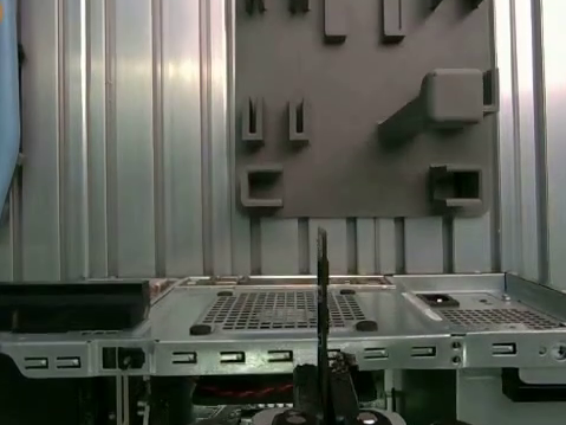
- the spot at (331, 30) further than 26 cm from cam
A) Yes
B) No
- A
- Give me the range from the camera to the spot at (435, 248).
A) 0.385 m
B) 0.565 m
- A
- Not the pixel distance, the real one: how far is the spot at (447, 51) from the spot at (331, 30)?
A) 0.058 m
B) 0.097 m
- B
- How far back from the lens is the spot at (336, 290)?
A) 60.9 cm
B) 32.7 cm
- B
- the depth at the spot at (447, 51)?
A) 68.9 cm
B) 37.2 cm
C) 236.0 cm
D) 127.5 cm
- B
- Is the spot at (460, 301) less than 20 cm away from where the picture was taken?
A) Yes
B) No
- B
